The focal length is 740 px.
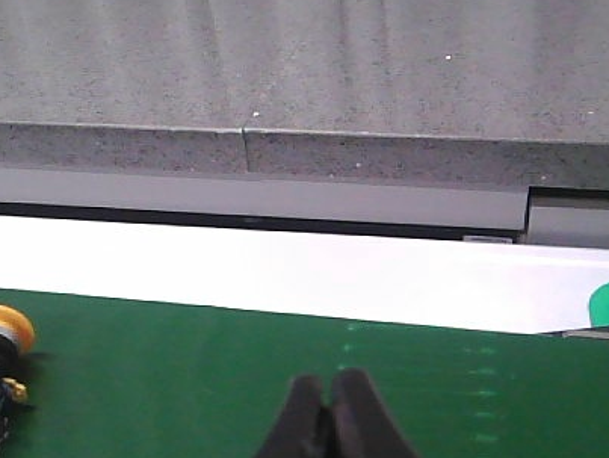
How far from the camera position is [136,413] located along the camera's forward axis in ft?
1.213

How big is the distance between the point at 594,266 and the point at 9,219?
1.628 feet

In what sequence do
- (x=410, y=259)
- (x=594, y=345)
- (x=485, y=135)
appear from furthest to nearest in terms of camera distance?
(x=410, y=259) → (x=485, y=135) → (x=594, y=345)

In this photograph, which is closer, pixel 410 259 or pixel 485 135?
pixel 485 135

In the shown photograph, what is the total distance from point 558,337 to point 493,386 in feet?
0.174

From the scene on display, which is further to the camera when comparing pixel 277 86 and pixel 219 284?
pixel 277 86

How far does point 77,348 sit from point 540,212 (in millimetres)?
363

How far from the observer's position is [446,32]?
0.748m

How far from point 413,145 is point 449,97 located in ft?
0.257

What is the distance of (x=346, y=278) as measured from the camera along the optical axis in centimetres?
56.8

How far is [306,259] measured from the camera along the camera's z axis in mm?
594

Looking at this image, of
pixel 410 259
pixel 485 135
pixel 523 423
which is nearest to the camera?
pixel 523 423

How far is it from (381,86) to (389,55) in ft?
0.255

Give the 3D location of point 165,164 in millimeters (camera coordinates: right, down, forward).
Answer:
(-113, -53, 610)

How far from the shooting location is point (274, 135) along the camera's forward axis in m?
0.576

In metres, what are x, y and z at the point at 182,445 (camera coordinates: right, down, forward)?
(-0.057, 0.101, 0.351)

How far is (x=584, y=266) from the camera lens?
0.563 metres

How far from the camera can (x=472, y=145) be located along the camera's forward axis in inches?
21.53

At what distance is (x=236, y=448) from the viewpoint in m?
0.348

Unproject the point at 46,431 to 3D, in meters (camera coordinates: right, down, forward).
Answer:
(-0.124, 0.097, 0.364)

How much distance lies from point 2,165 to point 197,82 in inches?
7.15

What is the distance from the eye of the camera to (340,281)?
1.859ft

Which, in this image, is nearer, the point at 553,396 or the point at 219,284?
the point at 553,396
